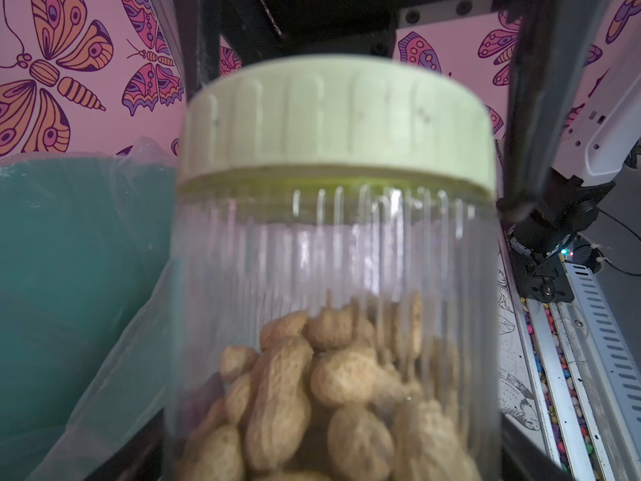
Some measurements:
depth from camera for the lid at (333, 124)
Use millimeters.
41
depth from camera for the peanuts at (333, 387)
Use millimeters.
54
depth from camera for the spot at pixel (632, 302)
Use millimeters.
377
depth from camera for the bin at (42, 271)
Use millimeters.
254
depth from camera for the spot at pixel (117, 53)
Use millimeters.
528
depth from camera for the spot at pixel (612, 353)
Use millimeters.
340
